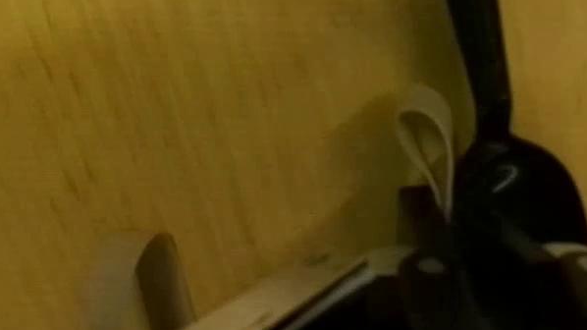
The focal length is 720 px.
Measured from the camera, point x=432, y=66 is 6.5 in away.
The camera sees point x=147, y=81 at a depth of 7.0 in.
The camera is separated from point x=303, y=232 by 7.5 in.
Point x=48, y=287 lies at roughly 8.4 in from the camera.
Point x=448, y=233 lies at roughly 5.4 in from the camera.
The distance from the camera to point x=194, y=208 is 7.6 in.
The camera's distance to point x=9, y=149 comes out to 7.6 in.
